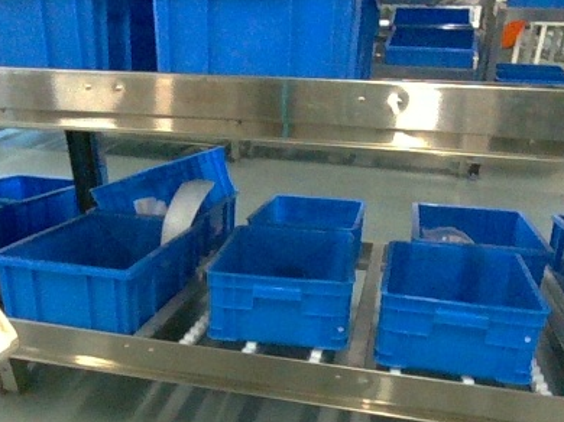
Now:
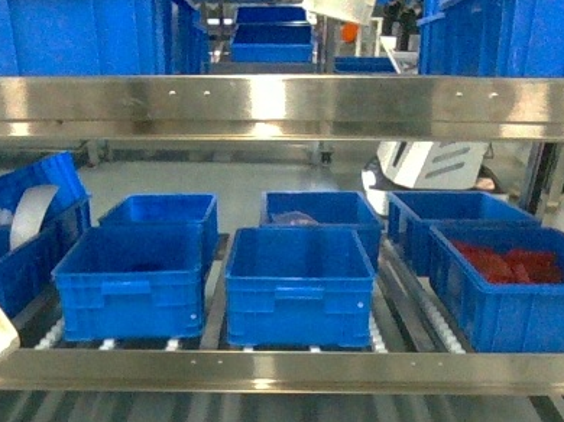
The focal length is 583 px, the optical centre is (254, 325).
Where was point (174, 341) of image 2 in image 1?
[317, 353]
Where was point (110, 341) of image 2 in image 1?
[253, 344]
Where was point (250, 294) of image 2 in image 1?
[407, 314]
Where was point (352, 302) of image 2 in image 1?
[518, 336]
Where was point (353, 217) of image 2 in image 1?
[509, 238]
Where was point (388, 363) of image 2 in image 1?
[552, 407]
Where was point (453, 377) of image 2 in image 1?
out of view
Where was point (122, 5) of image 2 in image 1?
[322, 5]
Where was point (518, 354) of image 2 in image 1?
out of view
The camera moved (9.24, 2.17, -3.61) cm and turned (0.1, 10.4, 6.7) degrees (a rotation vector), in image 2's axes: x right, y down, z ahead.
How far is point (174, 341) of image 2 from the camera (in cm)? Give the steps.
In image 1: (317, 353)
Lens distortion: small
With the camera's turn undone = (317, 353) rotated by (-0.1, -10.4, -6.7) degrees = (214, 353)
Disparity in x = 214 - 174 = 40 px
Pixels from centre = 214 - 254 = -40 px
Depth = (focal length × move right - pixels from centre × move ahead) / disparity = (583 × 9.24 - (-40) × (-3.61)) / 40 = (5386.92 - 144.4) / 40 = 5242.52 / 40 = 131.1 cm
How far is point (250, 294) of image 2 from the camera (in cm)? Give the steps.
In image 1: (407, 314)
Lens distortion: small
With the camera's turn undone = (407, 314) rotated by (-0.1, -10.4, -6.7) degrees = (296, 304)
Disparity in x = 296 - 250 = 46 px
Pixels from centre = 296 - 254 = 42 px
Depth = (focal length × move right - pixels from centre × move ahead) / disparity = (583 × 9.24 - 42 × (-3.61)) / 46 = (5386.92 - (-151.62)) / 46 = 5538.54 / 46 = 120.4 cm
